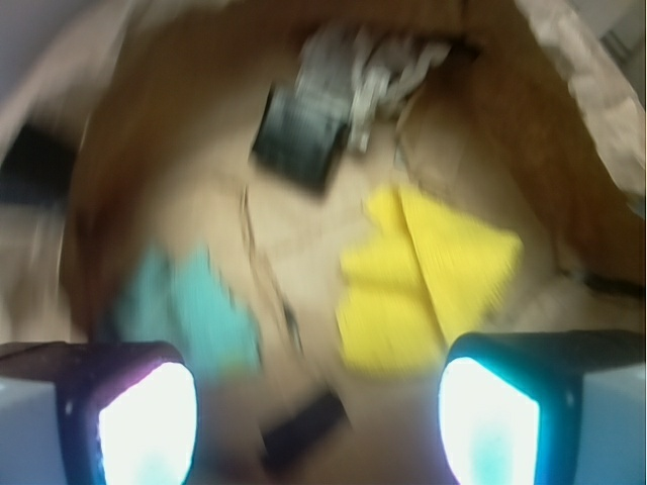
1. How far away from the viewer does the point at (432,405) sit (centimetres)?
Maybe 17 cm.
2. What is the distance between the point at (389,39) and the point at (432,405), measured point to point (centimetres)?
Around 19 cm, point to point.
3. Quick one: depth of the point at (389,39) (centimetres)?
It's about 16 cm away.
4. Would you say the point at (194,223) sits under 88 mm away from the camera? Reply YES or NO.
NO
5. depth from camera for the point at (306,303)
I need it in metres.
0.19 m.
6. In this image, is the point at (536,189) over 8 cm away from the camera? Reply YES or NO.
YES
